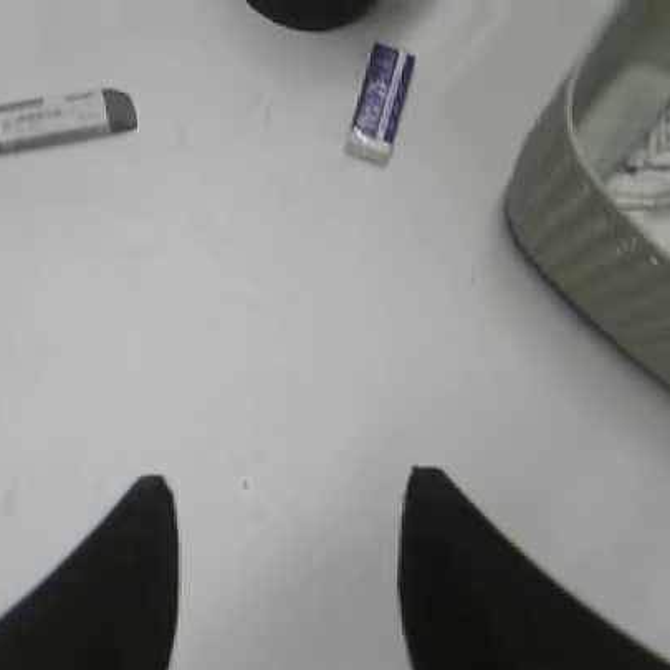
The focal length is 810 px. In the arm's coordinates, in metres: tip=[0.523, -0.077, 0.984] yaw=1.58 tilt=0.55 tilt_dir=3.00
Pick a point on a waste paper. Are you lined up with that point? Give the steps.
Waste paper: pixel (664, 151)
Going straight down, the gripper lands at: (239, 493)
Offset right in the image ≈ 0.180 m
Offset up in the image ≈ 0.141 m
Image right, in the arm's axes = (cos(yaw), sin(yaw)) = (cos(1.58), sin(1.58)) = (-0.009, 1.000)
Image up, in the arm's axes = (-sin(yaw), cos(yaw)) = (-1.000, -0.009)
Move = offset right × image right + offset up × image up = 0.180 × (-0.009, 1.000) + 0.141 × (-1.000, -0.009) = (-0.143, 0.179) m
Goal = tip + move = (0.523, -0.077) + (-0.143, 0.179) = (0.380, 0.102) m
Distance to move = √((-0.143)² + 0.179²) = 0.229 m
Lined up (within 0.02 m)? 0.229 ≥ 0.02, so no
